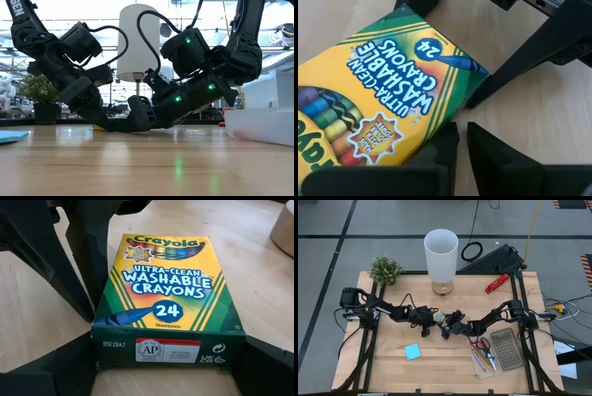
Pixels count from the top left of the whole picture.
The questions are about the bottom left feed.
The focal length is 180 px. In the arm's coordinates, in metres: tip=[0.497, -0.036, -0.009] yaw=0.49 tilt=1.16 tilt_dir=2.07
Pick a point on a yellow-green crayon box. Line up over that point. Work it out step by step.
Yellow-green crayon box: at (167, 285)
Spot straight below the gripper: (160, 334)
Error right in the image ≈ 0.004 m
Error up in the image ≈ 0.017 m
Image right, in the arm's axes = (cos(yaw), sin(yaw)) = (cos(0.49), sin(0.49)) = (0.882, 0.471)
Image up, in the arm's axes = (-sin(yaw), cos(yaw)) = (-0.471, 0.882)
Move = error right × image right + error up × image up = 0.004 × (0.882, 0.471) + 0.017 × (-0.471, 0.882) = (-0.004, 0.017) m
Goal = tip + move = (0.497, -0.036) + (-0.004, 0.017) = (0.493, -0.019) m
Length of the move = √((-0.004)² + 0.017²) = 0.017 m
Lined up before the move (within 0.02 m)? 0.017 < 0.02, so yes
